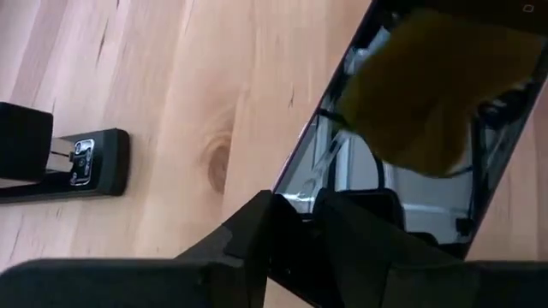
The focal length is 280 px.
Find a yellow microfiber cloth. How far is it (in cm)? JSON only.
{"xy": [449, 61], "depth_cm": 10.5}
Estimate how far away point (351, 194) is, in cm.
10.6
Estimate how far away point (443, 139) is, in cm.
10.1
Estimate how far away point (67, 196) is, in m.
0.14
